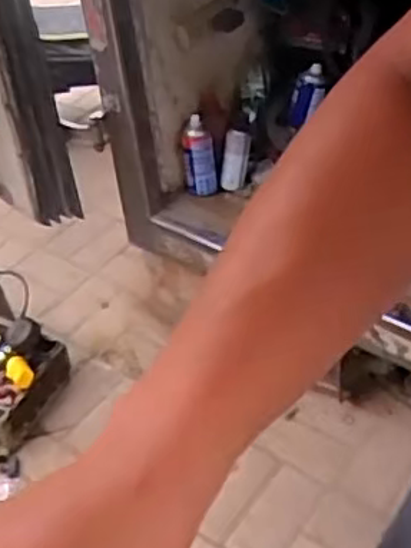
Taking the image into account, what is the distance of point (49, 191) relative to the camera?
1576mm

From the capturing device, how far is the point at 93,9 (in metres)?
1.314

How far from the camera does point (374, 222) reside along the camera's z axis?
0.359 metres

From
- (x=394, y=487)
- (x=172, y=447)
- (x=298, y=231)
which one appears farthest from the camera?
(x=394, y=487)

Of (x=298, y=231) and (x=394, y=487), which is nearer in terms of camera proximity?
(x=298, y=231)

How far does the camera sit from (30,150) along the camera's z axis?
1.491m

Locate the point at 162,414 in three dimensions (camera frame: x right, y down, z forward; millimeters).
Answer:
(-16, 51, 312)

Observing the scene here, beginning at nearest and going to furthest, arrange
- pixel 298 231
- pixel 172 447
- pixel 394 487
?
pixel 172 447, pixel 298 231, pixel 394 487

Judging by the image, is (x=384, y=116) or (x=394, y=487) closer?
(x=384, y=116)

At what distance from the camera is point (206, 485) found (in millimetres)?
315

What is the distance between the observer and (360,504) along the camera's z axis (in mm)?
1436

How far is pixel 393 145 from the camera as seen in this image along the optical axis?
0.350 m

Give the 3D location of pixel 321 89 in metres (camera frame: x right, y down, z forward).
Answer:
(0.224, -0.357, 1.537)

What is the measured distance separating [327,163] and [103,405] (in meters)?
1.367

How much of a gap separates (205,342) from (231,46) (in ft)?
4.205

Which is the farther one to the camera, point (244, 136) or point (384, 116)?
point (244, 136)

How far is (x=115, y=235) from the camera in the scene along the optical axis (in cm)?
198.4

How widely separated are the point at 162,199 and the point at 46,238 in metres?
0.540

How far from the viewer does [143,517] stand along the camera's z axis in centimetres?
29.9

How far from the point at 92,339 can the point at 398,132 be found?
4.807ft

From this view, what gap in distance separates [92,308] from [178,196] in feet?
1.252

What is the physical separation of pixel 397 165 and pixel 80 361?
1431mm

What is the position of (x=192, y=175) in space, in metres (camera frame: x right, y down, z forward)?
(-0.026, -0.195, 1.582)
